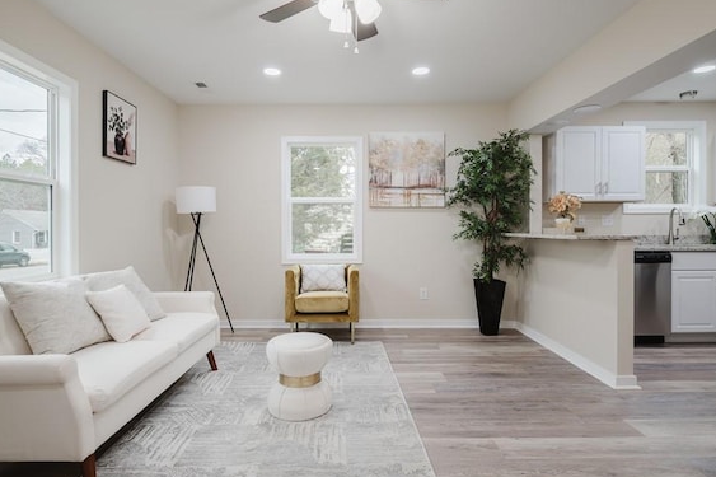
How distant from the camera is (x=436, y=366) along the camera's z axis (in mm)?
3177

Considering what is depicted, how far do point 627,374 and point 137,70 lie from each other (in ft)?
15.4

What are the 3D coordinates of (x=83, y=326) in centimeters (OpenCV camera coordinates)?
(-157, 50, 206)

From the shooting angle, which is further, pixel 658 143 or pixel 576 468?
pixel 658 143

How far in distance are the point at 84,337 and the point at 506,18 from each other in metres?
3.29

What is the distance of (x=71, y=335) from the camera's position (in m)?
1.97

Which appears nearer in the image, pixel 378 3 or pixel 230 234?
pixel 378 3

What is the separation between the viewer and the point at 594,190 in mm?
4071

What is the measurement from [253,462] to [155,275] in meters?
2.57

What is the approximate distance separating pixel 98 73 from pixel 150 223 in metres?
1.40

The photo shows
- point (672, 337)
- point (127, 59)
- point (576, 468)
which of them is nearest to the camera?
point (576, 468)

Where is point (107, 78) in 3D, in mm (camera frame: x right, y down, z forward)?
(-2054, -1312, 2962)

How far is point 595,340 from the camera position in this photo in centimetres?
306

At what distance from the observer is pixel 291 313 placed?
3.73 m

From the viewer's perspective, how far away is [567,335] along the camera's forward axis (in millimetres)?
3434

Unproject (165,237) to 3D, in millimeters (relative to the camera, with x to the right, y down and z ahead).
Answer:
(-2095, -14, 3982)

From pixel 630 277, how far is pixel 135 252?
4.05 meters

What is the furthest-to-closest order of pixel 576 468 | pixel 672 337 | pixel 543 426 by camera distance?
1. pixel 672 337
2. pixel 543 426
3. pixel 576 468

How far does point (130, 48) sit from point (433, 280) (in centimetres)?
367

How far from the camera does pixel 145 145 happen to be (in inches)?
140

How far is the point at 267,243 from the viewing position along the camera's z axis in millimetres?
4343

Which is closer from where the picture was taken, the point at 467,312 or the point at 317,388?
the point at 317,388

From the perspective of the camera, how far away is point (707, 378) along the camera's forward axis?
3032mm
